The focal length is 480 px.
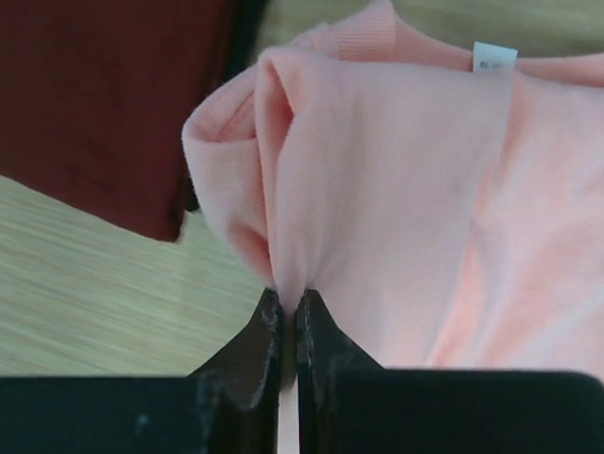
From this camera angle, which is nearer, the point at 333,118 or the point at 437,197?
the point at 333,118

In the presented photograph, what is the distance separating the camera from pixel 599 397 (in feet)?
0.108

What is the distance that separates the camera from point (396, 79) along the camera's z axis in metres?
0.195

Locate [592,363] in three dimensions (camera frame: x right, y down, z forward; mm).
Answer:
(149, 70, 239)

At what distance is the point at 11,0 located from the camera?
0.839ft

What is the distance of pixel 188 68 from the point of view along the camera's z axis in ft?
0.768

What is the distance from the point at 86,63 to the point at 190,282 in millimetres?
145

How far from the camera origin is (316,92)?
0.579 feet

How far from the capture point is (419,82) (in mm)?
198

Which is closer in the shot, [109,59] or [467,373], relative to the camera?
[467,373]

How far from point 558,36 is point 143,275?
28.1cm

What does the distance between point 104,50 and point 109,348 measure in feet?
0.702

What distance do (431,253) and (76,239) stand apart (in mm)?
249

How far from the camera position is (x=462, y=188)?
0.207 meters

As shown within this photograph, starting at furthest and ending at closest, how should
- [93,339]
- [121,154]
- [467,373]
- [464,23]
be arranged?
[93,339] → [121,154] → [464,23] → [467,373]

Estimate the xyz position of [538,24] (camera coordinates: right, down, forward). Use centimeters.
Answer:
(11.3, -9.7, 22.8)

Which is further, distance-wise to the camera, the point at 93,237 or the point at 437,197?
the point at 93,237

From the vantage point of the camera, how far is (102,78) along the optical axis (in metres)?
0.249

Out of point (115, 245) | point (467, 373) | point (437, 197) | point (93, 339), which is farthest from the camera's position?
point (93, 339)

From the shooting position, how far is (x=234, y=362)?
87mm

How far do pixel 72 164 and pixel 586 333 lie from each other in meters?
0.288

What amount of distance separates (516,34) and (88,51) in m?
0.216

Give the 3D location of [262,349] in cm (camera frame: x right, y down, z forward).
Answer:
(-0.8, 2.4, 9.4)
